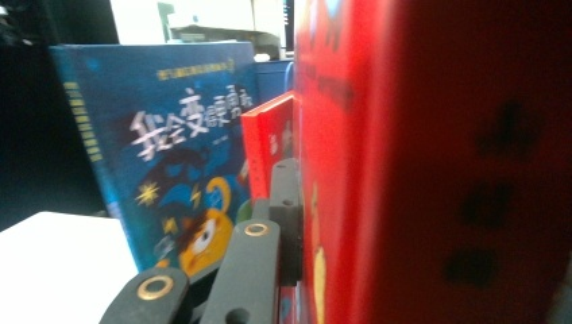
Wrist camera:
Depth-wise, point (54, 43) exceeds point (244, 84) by 922 millimetres.
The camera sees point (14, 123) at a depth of 1163 millimetres.
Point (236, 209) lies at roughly 324 millimetres from the camera.
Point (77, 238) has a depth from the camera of 518 millimetres.
